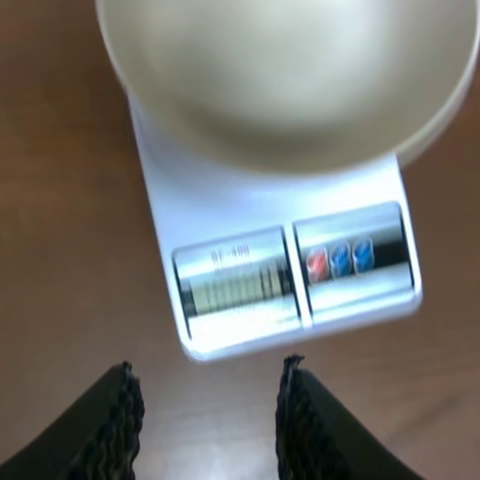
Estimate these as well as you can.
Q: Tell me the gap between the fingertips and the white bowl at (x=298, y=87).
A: Something like 0.199 metres.
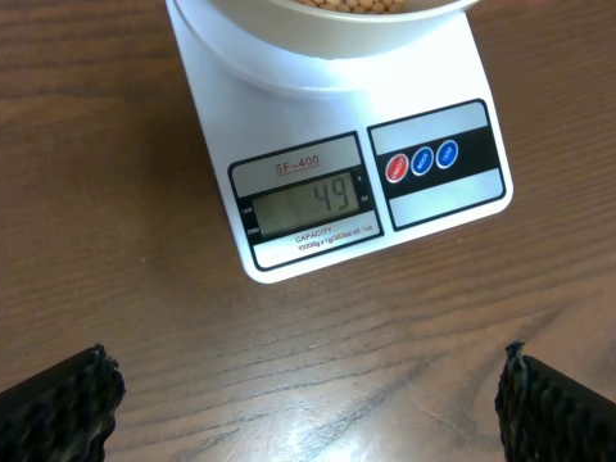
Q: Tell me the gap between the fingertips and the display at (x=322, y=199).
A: Something like 0.124 metres.
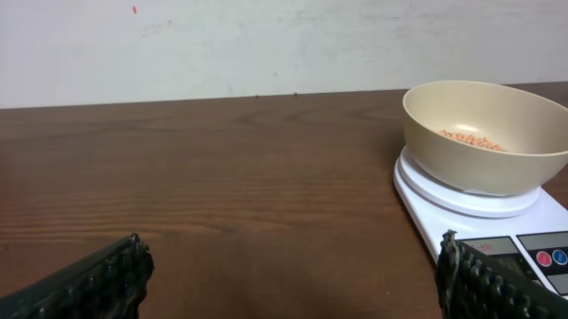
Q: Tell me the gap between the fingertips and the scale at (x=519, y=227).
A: Something like 0.284 metres.
